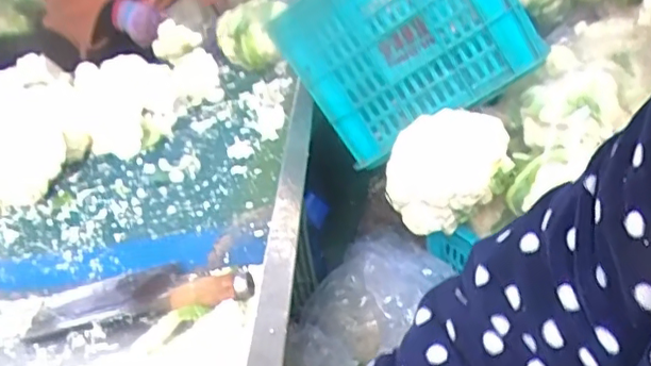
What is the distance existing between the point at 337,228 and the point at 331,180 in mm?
170

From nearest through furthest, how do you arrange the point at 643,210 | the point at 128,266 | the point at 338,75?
the point at 643,210, the point at 128,266, the point at 338,75

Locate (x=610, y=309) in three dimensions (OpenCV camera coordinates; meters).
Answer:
(0.106, 0.047, 0.234)

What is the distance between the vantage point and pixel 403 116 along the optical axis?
1.00m

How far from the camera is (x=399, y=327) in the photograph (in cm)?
84.3

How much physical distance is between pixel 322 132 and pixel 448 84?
241mm

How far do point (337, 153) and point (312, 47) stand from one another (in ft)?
0.89

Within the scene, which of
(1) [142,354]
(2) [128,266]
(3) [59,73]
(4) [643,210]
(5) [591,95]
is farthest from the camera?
(3) [59,73]

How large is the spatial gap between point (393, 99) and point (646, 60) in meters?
0.39

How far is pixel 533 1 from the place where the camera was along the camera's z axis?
1.19 m

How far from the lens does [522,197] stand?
0.87 m

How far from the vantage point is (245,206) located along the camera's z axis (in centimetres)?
83.7

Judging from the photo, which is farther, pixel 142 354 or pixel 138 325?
pixel 138 325

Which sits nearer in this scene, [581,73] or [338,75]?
[581,73]

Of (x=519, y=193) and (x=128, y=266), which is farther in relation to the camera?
(x=519, y=193)

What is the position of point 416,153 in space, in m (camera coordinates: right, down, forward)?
(0.128, -0.041, 0.892)

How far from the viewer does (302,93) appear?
1118mm

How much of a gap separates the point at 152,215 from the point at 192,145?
0.22 m

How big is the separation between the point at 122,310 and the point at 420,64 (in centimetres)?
55.5

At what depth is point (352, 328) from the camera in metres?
0.95

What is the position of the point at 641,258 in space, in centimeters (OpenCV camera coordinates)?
(10.9, 2.6, 21.9)

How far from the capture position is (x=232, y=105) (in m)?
1.25

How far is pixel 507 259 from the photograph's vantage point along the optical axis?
281 mm
